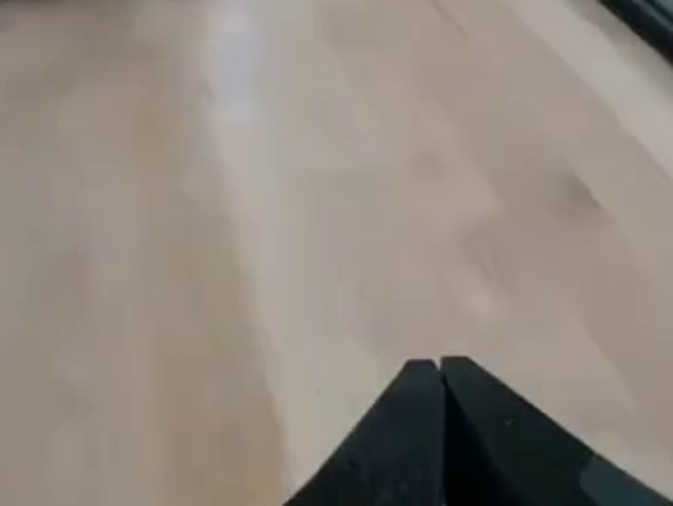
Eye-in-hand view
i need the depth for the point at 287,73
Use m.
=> 0.48
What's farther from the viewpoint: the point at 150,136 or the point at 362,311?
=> point at 150,136
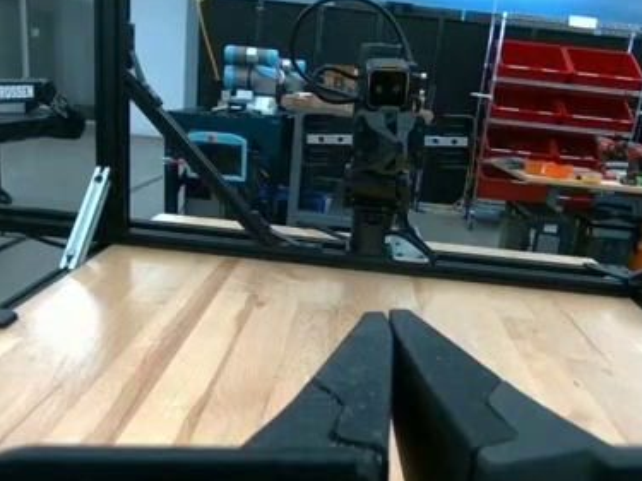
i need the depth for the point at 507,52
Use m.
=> 3.80
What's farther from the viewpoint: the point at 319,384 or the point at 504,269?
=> point at 504,269
